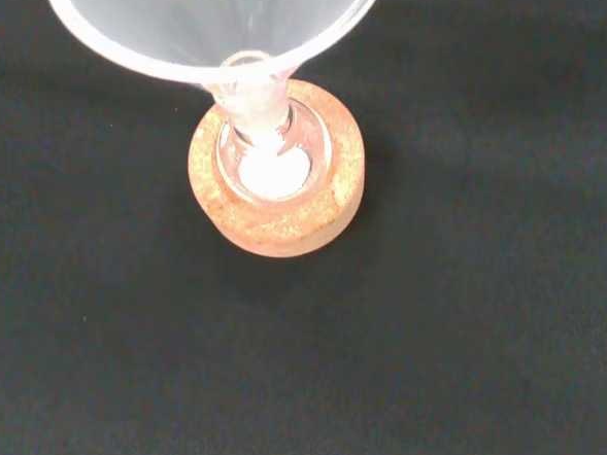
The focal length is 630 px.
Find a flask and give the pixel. <271, 163>
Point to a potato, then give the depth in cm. Not in frame
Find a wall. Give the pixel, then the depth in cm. No wall in view
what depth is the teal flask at Not in the image
